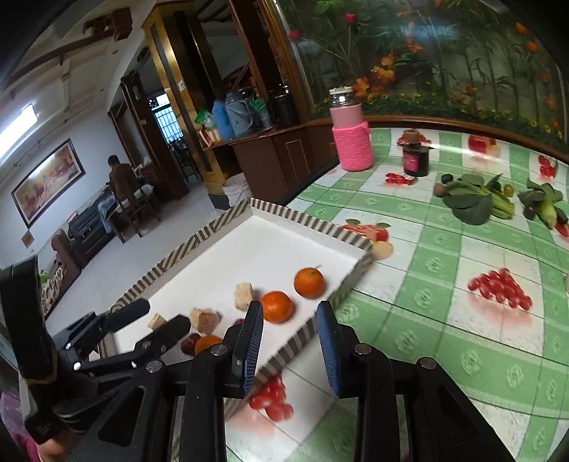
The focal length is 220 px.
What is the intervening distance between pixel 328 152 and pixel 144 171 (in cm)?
343.0

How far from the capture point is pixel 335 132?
406 mm

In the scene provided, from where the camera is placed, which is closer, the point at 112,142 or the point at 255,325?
the point at 255,325

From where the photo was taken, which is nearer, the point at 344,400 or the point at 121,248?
the point at 344,400

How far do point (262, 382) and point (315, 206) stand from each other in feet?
0.964

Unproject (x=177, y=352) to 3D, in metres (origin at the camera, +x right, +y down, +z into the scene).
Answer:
(-0.124, 0.113, 0.211)

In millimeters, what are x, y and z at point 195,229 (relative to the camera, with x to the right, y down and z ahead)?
(-992, -260, 2235)

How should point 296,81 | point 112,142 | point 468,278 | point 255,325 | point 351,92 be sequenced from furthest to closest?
point 112,142 > point 296,81 > point 351,92 > point 468,278 > point 255,325

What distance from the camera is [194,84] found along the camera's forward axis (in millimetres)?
1431

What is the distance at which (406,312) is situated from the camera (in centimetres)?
18.5

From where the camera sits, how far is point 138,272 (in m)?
1.929

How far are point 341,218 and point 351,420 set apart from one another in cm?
27.4

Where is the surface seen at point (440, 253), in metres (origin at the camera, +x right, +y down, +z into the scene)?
(0.186, 0.001, 0.219)

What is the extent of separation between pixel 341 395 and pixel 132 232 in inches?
152.20

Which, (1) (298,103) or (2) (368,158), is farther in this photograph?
(1) (298,103)

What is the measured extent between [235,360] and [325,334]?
41 mm

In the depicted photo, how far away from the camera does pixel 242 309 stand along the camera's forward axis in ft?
0.742

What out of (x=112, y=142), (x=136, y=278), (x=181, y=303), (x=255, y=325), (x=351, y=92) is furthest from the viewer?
(x=112, y=142)

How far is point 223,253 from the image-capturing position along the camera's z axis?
1.044ft

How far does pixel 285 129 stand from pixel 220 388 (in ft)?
4.819

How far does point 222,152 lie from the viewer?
1.880 metres

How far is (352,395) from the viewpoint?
6.4cm

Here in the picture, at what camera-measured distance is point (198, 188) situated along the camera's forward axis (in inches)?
133.04
